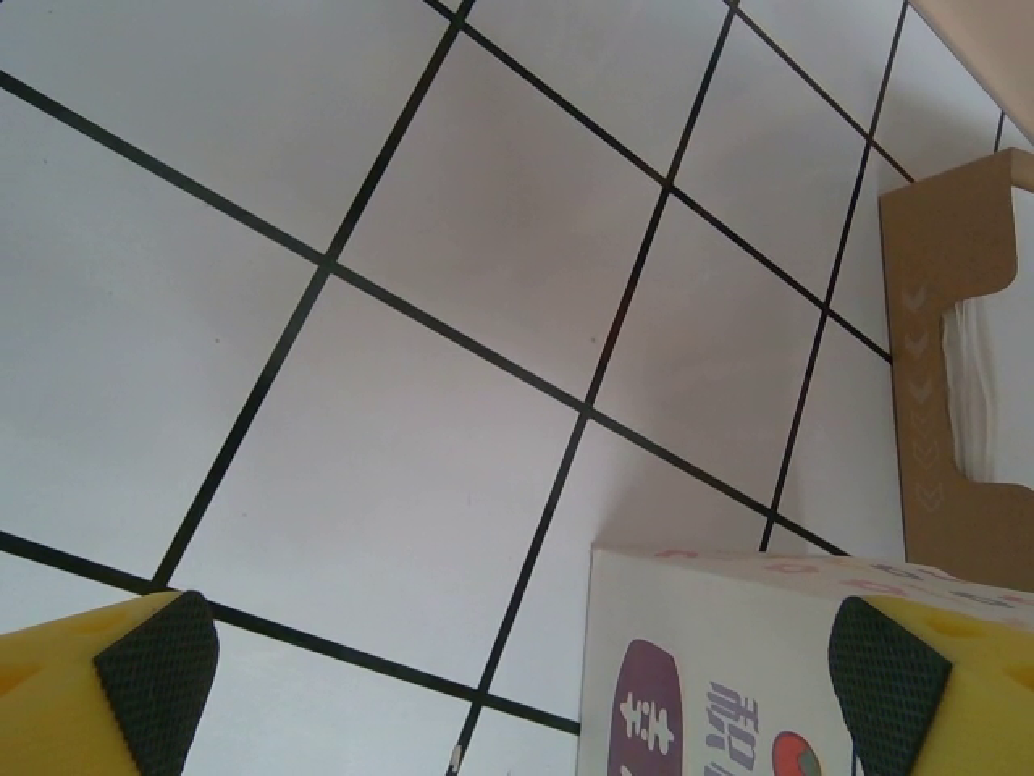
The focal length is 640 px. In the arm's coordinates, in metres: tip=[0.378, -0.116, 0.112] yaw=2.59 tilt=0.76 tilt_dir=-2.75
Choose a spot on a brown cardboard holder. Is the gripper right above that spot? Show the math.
Brown cardboard holder: pixel (945, 225)
Going straight down, the gripper lands at: (345, 551)
Gap right in the picture: about 0.256 m
Gap up in the picture: about 0.133 m
Picture right, in the arm's axes = (cos(yaw), sin(yaw)) = (cos(2.59), sin(2.59)) = (-0.852, 0.524)
Picture up, in the arm's axes = (-sin(yaw), cos(yaw)) = (-0.524, -0.852)
Move = gap right * picture right + gap up * picture up = 0.256 * (-0.852, 0.524) + 0.133 * (-0.524, -0.852) = (-0.288, 0.021) m
New position = tip + move = (0.378, -0.116) + (-0.288, 0.021) = (0.090, -0.095) m
Length of the move = sqrt((-0.288)^2 + 0.021^2) = 0.289 m
Lined up (within 0.02 m)? 0.289 >= 0.02, so no
